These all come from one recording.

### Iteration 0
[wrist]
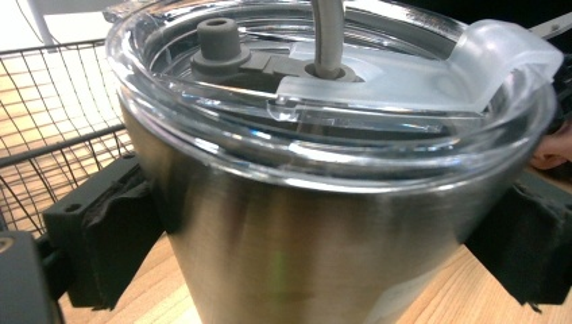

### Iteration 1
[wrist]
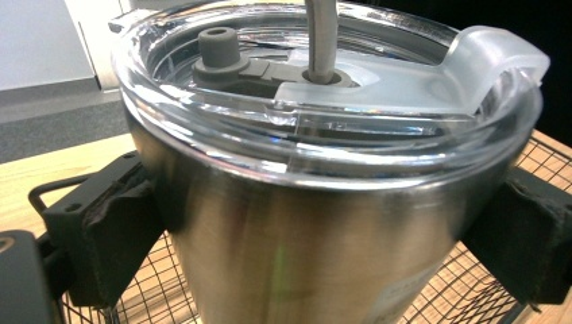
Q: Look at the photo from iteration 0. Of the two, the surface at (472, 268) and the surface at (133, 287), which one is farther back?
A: the surface at (472, 268)
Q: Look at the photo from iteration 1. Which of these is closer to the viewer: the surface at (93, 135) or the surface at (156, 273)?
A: the surface at (156, 273)
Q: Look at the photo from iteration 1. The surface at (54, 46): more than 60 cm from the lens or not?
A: yes
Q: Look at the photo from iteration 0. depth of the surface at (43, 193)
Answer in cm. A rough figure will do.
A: roughly 23 cm
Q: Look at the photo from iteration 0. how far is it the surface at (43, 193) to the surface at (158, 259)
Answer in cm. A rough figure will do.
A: roughly 11 cm
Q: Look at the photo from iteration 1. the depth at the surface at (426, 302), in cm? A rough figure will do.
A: roughly 23 cm
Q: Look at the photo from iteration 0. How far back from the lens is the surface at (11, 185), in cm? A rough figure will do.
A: roughly 23 cm
